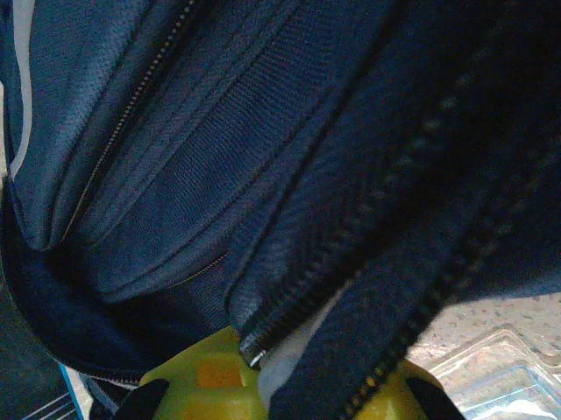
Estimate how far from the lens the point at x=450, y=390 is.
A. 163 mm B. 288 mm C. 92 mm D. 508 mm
A
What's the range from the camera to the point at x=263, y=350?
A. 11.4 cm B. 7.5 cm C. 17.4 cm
B
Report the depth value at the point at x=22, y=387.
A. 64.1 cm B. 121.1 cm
A
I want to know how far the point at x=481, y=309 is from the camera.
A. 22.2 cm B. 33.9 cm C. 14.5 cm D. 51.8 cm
C
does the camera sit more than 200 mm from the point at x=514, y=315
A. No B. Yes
A
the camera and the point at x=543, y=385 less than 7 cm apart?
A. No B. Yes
A
